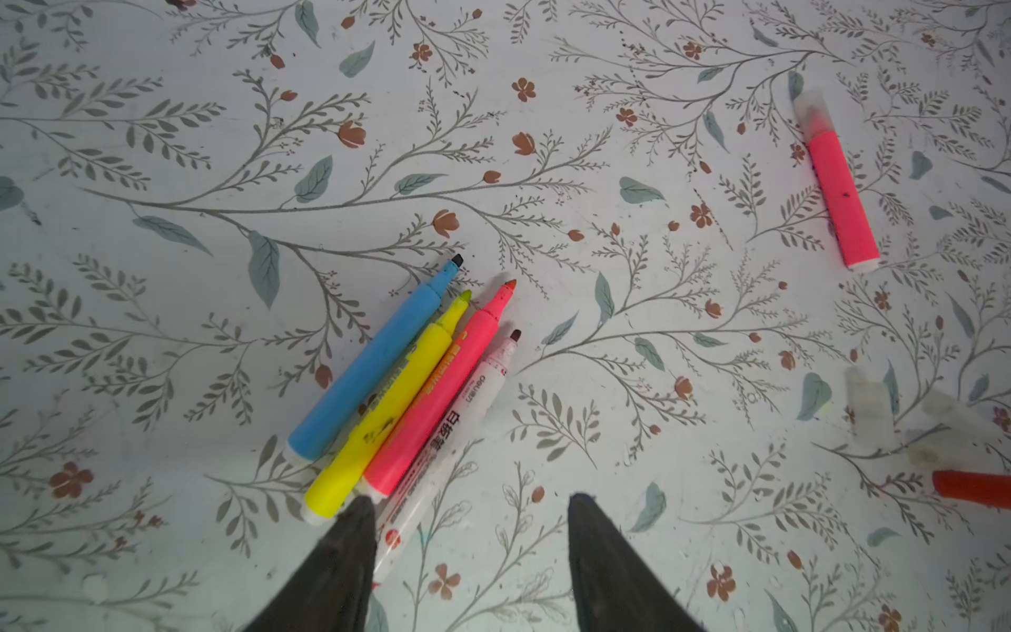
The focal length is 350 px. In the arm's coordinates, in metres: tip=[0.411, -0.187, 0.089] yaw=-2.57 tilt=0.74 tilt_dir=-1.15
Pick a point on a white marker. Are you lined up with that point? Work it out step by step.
White marker: pixel (429, 470)
Going straight down, the gripper lands at: (451, 473)
Offset right in the picture ≈ -0.010 m
Offset up in the picture ≈ 0.002 m
Picture right, in the arm's axes = (cos(yaw), sin(yaw)) = (cos(-2.57), sin(-2.57)) = (-0.841, -0.541)
Picture up, in the arm's axes = (-sin(yaw), cos(yaw)) = (0.541, -0.841)
Move = offset right × picture right + offset up × picture up = -0.010 × (-0.841, -0.541) + 0.002 × (0.541, -0.841) = (0.009, 0.004) m
New position = tip + move = (0.411, -0.187) + (0.009, 0.004) = (0.420, -0.183) m
Distance to move = √(0.009² + 0.004²) = 0.010 m
Lined up (within 0.02 m)? 0.010 < 0.02, so yes
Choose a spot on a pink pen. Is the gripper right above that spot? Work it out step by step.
Pink pen: pixel (408, 437)
Going straight down, the gripper lands at: (451, 473)
Offset right in the picture ≈ -0.020 m
Offset up in the picture ≈ 0.015 m
Picture right, in the arm's axes = (cos(yaw), sin(yaw)) = (cos(-2.57), sin(-2.57)) = (-0.841, -0.541)
Picture up, in the arm's axes = (-sin(yaw), cos(yaw)) = (0.541, -0.841)
Move = offset right × picture right + offset up × picture up = -0.020 × (-0.841, -0.541) + 0.015 × (0.541, -0.841) = (0.025, -0.002) m
New position = tip + move = (0.411, -0.187) + (0.025, -0.002) = (0.436, -0.189) m
Distance to move = √(0.025² + (-0.002)²) = 0.025 m
Lined up (within 0.02 m)? 0.025 ≥ 0.02, so no
